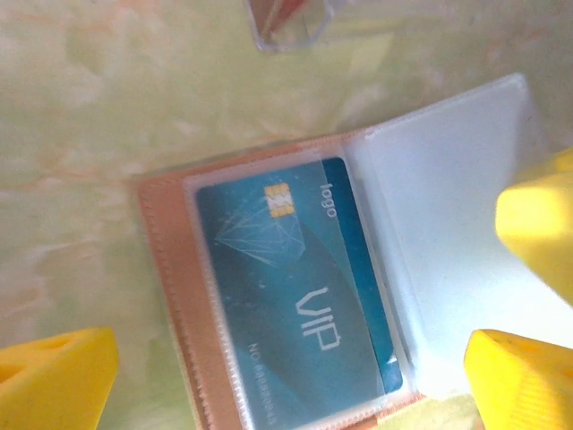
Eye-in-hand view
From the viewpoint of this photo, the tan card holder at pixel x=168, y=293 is 4.7 inches away.
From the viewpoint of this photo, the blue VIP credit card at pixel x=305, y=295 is 4.8 inches away.
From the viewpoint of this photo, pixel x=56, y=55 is 4.8 inches away.
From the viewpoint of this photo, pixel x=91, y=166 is 4.8 inches away.
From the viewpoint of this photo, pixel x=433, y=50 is 5.9 inches away.
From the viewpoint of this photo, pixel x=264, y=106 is 5.3 inches away.
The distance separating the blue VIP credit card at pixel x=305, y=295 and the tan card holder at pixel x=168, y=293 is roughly 1.8 inches.
